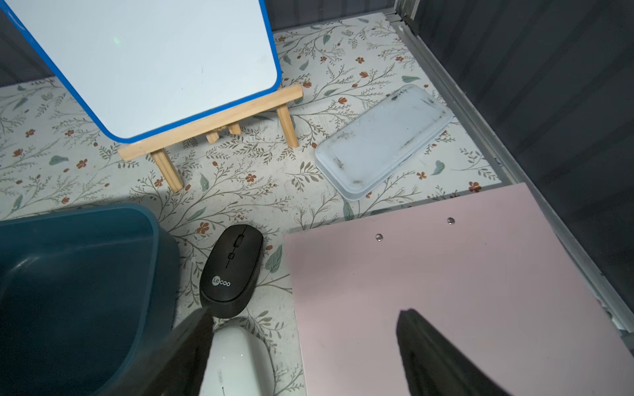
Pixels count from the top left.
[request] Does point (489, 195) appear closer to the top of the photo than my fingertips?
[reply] Yes.
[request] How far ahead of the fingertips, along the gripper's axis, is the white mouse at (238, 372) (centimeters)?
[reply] That'd be 5.0cm.
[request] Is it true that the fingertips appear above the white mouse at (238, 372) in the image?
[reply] Yes.
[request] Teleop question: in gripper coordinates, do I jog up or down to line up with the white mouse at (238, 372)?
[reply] Shift down.
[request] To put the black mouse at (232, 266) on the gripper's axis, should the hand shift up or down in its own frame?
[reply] Go down.
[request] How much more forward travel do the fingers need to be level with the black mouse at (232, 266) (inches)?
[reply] Still 4.9in.
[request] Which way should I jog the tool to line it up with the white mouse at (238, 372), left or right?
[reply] left
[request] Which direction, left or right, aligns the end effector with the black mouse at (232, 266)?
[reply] Left, no doubt.
